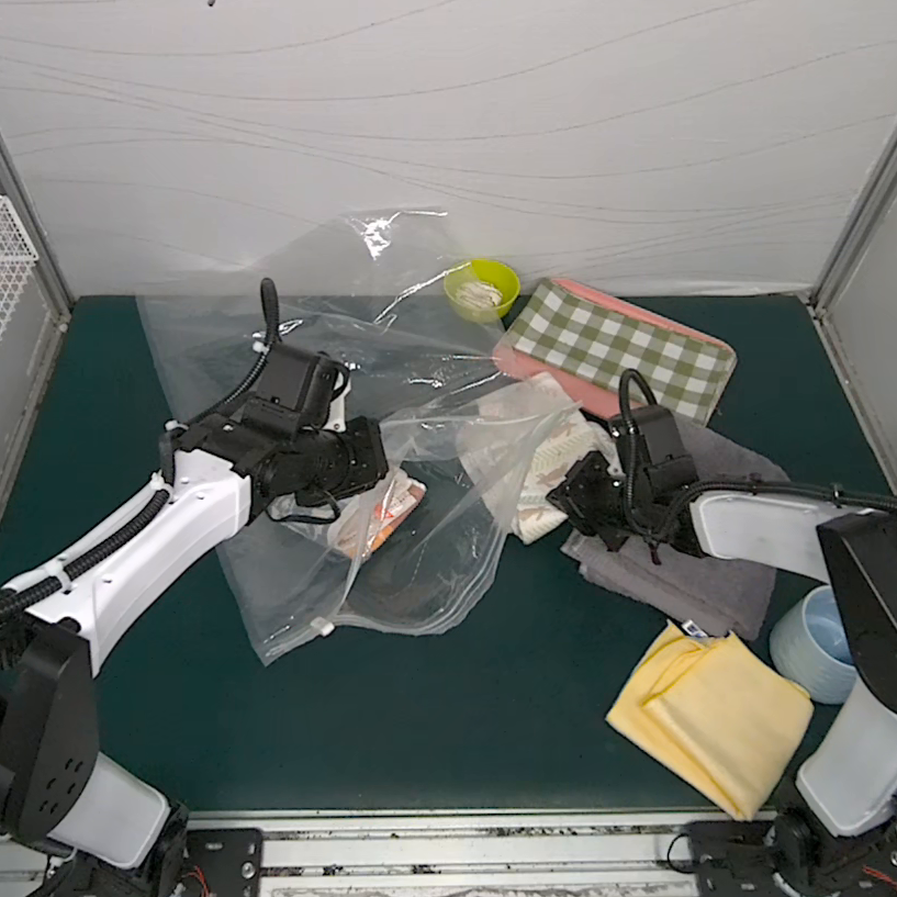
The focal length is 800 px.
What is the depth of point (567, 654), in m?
0.886
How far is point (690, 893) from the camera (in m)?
0.747
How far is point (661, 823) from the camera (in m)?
0.792
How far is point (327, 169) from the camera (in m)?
1.095
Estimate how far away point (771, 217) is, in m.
1.170
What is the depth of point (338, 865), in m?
0.767
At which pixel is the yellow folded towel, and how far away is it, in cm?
(719, 713), 84.0 cm
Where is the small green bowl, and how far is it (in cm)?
(481, 289), 121.2 cm
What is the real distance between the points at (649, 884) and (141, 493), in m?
0.600
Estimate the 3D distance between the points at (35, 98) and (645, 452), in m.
0.843
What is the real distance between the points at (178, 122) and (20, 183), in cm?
24.4
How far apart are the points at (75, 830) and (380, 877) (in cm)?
34.8
